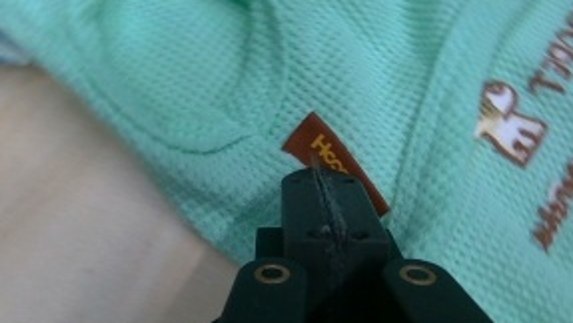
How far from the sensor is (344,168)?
10.0 cm

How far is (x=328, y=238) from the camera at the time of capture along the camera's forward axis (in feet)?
0.253

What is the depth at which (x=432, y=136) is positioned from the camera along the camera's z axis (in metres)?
0.123

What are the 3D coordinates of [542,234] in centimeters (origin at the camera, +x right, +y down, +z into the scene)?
(7.0, 2.0, 11.8)

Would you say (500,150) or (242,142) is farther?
(500,150)

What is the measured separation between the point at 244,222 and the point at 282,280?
2.8 centimetres

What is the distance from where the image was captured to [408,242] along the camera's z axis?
9.7 cm

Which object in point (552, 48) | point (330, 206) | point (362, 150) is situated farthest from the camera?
point (552, 48)

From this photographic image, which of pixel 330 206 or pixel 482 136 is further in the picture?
pixel 482 136

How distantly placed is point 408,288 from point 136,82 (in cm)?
7.6

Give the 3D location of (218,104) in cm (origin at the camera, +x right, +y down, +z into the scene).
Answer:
(-1.6, -1.4, 10.5)

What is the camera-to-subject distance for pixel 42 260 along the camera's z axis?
109mm

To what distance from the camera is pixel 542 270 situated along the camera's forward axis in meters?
0.115

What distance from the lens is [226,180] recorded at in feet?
0.314

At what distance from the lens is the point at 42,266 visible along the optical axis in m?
0.109

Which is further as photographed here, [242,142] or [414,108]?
[414,108]

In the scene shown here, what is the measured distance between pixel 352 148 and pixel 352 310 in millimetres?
40

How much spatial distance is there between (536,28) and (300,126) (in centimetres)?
9.2

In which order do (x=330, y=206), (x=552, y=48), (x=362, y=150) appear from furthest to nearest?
1. (x=552, y=48)
2. (x=362, y=150)
3. (x=330, y=206)

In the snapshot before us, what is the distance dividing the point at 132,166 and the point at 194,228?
25 mm

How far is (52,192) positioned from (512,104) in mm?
133

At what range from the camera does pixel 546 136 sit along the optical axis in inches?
5.02

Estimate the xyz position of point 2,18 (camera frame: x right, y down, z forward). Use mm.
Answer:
(-80, -40, 121)
